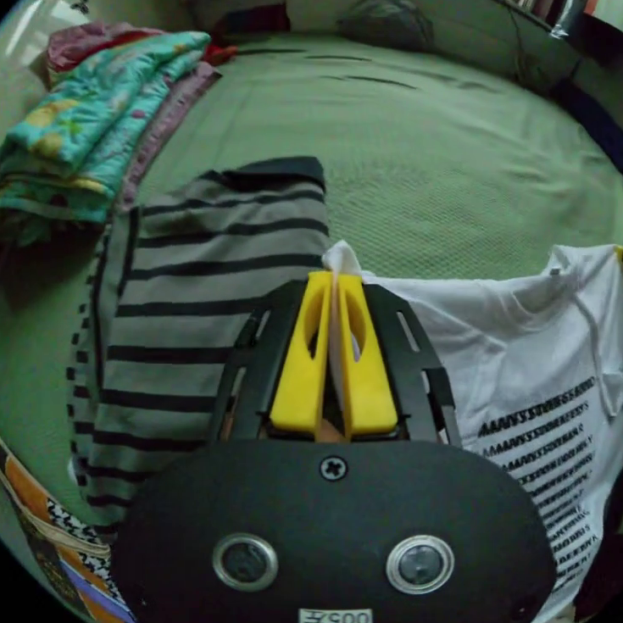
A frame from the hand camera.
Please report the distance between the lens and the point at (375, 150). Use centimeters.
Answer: 31.4 centimeters.
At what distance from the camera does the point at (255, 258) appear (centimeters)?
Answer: 21.0 centimeters.
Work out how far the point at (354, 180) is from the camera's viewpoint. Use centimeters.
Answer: 29.1 centimeters.
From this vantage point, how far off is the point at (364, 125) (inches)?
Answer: 13.5 inches.
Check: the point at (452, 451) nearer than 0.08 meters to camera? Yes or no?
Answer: Yes.
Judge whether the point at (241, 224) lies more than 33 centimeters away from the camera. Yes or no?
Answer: No.
